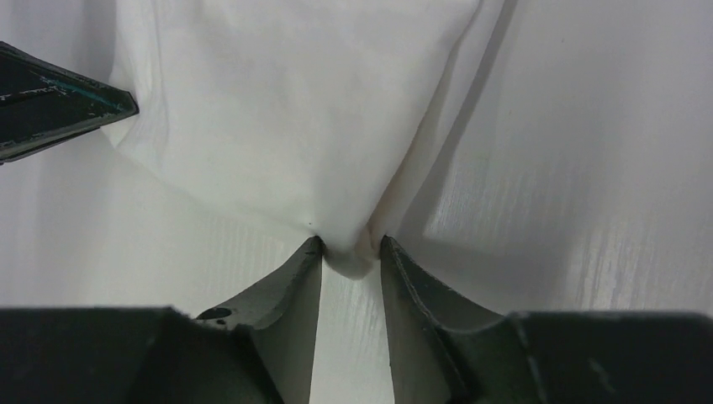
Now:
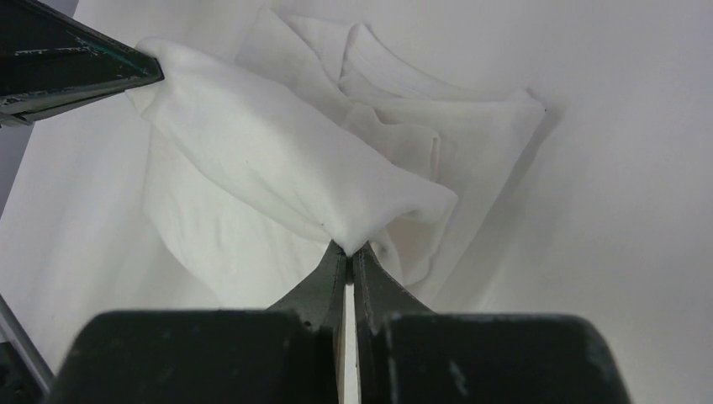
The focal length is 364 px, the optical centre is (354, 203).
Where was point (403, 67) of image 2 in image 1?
out of view
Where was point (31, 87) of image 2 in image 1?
moved
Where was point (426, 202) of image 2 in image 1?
moved
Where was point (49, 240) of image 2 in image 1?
out of view
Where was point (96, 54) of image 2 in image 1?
moved
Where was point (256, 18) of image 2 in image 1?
out of view
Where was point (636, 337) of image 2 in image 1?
out of view
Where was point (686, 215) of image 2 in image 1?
out of view
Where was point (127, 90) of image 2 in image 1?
moved
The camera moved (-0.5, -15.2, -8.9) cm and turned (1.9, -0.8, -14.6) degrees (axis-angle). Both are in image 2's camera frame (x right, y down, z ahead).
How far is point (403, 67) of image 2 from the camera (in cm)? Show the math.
In image 1: out of view, so can't triangulate
Depth ≈ 27.1 cm
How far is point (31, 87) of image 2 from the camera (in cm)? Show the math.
In image 1: it moved, so can't triangulate
Depth ≈ 19.2 cm
